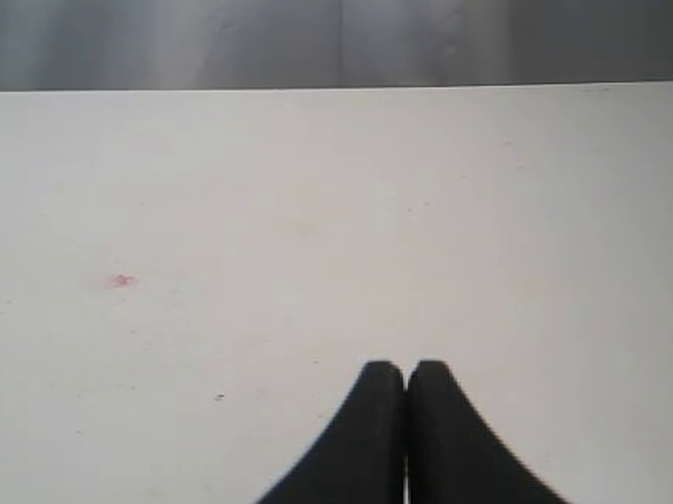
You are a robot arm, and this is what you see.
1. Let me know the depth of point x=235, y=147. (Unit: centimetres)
60.0
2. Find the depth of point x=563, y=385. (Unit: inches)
14.3
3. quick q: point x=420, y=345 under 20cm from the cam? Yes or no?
No
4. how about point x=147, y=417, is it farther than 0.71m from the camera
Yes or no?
No
